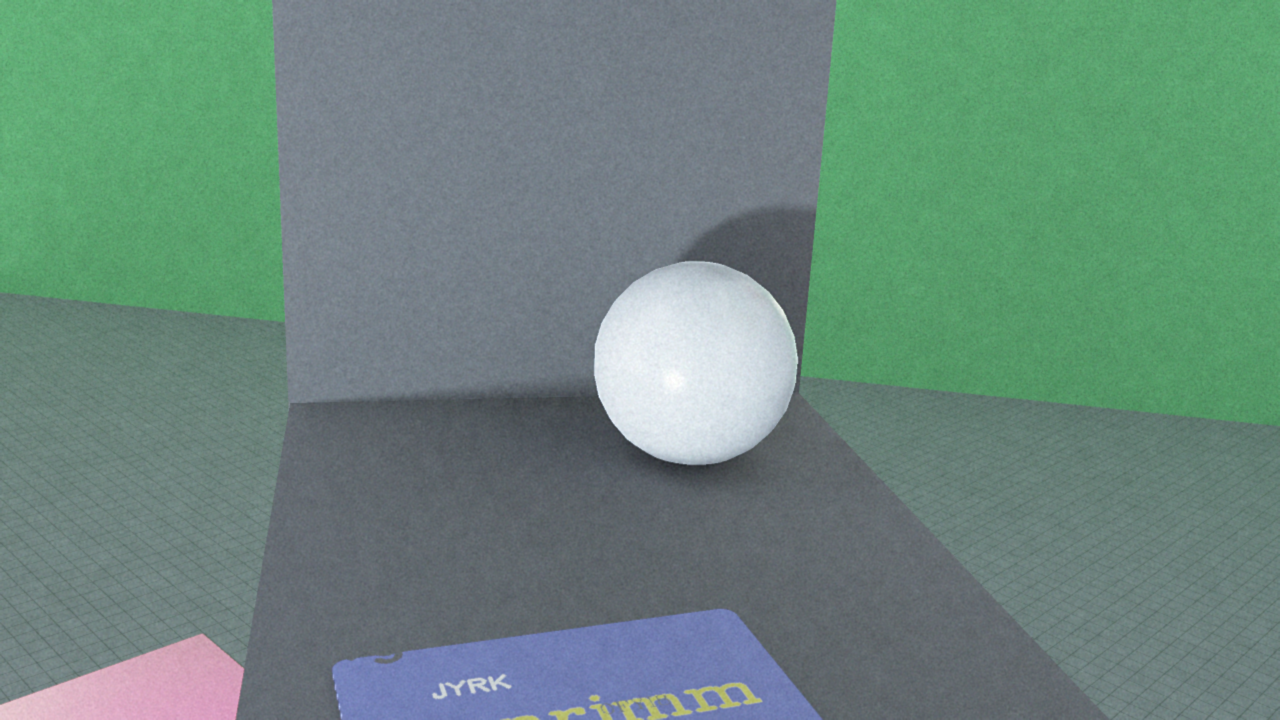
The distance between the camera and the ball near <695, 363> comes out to 13 in.
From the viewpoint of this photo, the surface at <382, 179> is 14 in away.
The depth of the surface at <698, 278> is 13 in.
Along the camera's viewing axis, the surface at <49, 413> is 133 in out.
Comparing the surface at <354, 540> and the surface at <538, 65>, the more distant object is the surface at <538, 65>.
